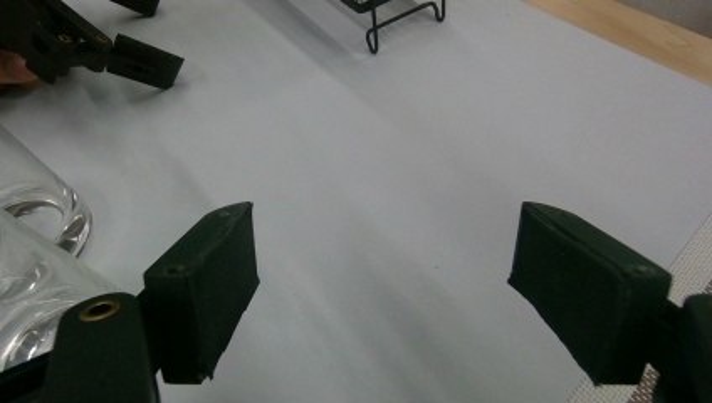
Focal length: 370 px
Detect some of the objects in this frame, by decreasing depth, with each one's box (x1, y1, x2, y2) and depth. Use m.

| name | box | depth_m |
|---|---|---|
| clear glass mug | [0, 126, 92, 255] | 0.187 |
| clear glass mug | [0, 210, 118, 371] | 0.173 |

